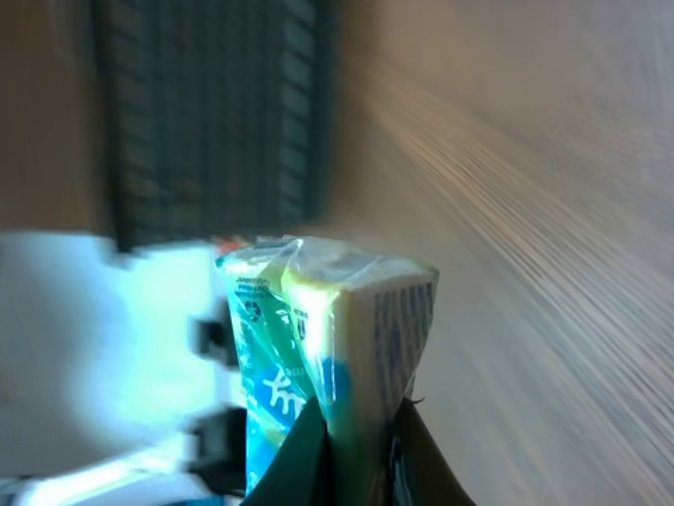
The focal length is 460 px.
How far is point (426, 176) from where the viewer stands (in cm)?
30.8

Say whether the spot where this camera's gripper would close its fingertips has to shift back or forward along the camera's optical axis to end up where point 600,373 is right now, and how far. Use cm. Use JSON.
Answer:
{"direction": "forward", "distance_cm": 6.2}

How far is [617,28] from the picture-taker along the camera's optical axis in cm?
14.7

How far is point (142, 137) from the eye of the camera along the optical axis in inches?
20.76

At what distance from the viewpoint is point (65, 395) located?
7.451 ft

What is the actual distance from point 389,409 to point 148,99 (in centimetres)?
52.6

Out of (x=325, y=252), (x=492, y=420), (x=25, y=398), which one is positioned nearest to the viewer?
(x=325, y=252)

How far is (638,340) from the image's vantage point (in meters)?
0.14

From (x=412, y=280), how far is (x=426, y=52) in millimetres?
271

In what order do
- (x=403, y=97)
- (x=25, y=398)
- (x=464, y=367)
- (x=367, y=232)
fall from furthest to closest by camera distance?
(x=25, y=398), (x=367, y=232), (x=403, y=97), (x=464, y=367)

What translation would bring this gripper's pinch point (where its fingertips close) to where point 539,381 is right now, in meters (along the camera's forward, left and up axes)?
(0.096, -0.082, -0.021)

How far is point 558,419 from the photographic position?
17.9cm

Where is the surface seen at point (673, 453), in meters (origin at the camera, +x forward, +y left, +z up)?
(0.129, -0.100, -0.060)

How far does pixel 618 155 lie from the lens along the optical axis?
148 mm

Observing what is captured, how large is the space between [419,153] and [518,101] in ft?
0.40

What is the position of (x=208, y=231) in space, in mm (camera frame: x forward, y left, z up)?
(603, 166, 28)

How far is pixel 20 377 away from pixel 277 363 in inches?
103.26

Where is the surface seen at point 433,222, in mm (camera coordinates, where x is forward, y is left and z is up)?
(299, -64, 20)

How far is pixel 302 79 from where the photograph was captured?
557 millimetres

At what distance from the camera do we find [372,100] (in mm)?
432

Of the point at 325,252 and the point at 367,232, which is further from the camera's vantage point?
the point at 367,232

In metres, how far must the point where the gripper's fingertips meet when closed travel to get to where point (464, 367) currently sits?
0.18

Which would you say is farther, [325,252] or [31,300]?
[31,300]

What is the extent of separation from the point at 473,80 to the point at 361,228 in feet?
0.81

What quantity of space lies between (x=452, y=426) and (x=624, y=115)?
0.655ft

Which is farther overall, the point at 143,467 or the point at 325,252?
the point at 143,467

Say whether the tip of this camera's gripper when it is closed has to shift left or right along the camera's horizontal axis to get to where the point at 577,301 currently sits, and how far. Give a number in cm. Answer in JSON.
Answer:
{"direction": "right", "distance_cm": 8.7}
